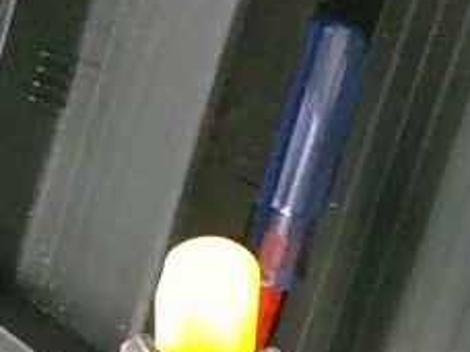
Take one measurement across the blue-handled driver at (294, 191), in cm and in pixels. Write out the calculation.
Actual size ≈ 8.9 cm
Edges: (259, 310), (344, 24)
Size in pixels = √((344 − 259)² + (310 − 24)²) = 298 px
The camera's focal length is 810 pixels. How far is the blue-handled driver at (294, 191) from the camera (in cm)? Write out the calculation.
Distance = focal length × actual size ÷ size in pixels = 810 × 8.9 ÷ 298 = 24.2 cm
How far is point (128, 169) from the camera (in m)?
0.23
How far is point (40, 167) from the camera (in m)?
0.26
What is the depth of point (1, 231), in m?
0.26
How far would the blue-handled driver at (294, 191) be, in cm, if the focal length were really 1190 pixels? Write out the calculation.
Distance = focal length × actual size ÷ size in pixels = 1190 × 8.9 ÷ 298 = 35.5 cm
